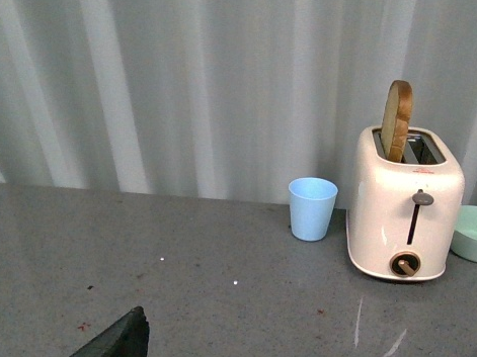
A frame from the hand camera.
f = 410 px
Prompt: Can you estimate how wide the cream toaster located at 405,205 actually is?
Response: 5.3 inches.

